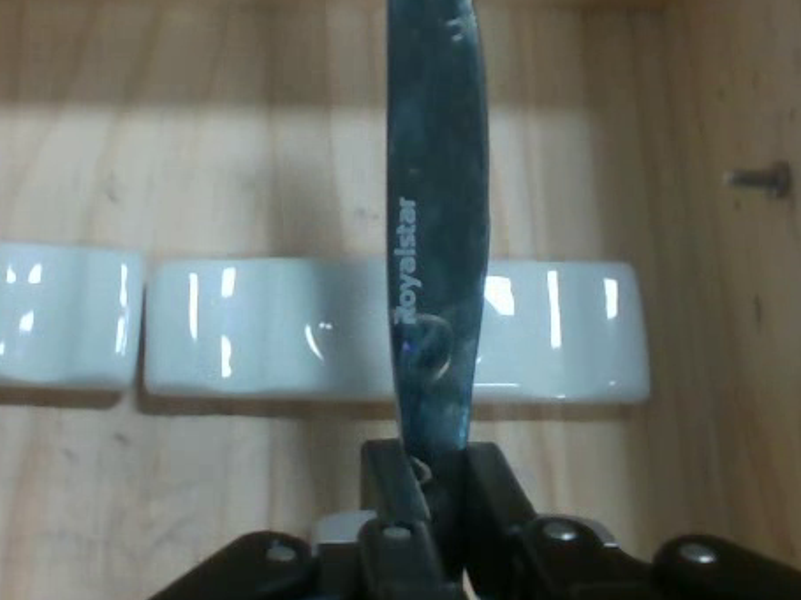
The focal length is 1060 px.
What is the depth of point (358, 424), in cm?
23.3
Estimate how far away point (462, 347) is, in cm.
17.7
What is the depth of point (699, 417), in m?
0.236
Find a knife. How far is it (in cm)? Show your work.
Position in the image: (437, 76)
Opposite edges: (388, 188), (486, 188)
Apparent span = 486 − 388 = 98 px
Physical span ≈ 1.6 cm
Depth = focal length × physical span / apparent span = 1060 × 1.6 / 98 = 17.3 cm
